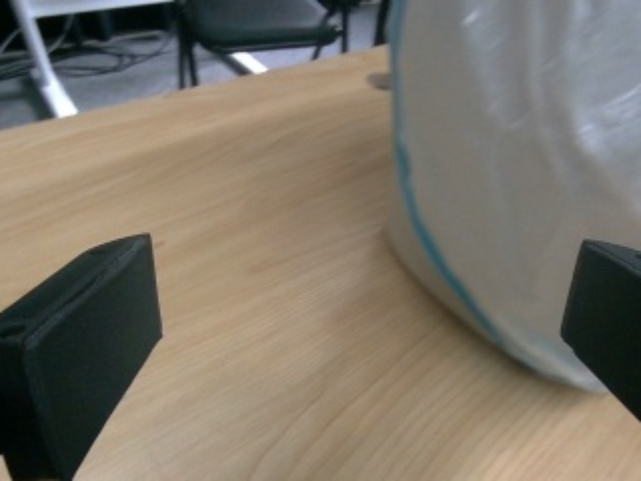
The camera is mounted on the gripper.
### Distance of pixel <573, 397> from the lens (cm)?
23.3 centimetres

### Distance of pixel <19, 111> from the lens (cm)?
148.9 centimetres

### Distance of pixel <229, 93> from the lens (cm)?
44.8 centimetres

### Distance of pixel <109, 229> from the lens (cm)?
29.4 centimetres

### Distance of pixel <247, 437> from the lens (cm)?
20.6 centimetres

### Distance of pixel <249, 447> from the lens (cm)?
20.2 centimetres

